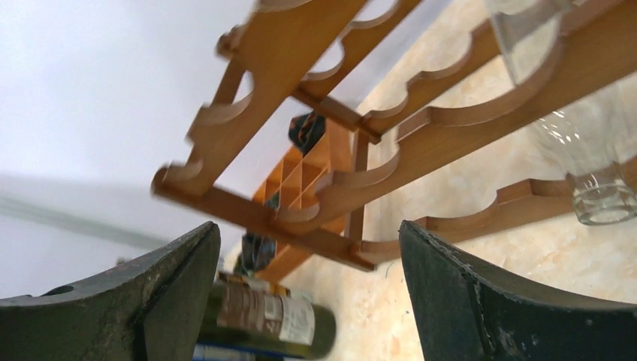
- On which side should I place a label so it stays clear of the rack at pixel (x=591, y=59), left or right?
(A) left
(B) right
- A
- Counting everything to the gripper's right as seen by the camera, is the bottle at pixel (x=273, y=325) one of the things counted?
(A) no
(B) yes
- A
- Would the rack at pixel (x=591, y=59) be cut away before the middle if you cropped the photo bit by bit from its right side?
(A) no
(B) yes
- B
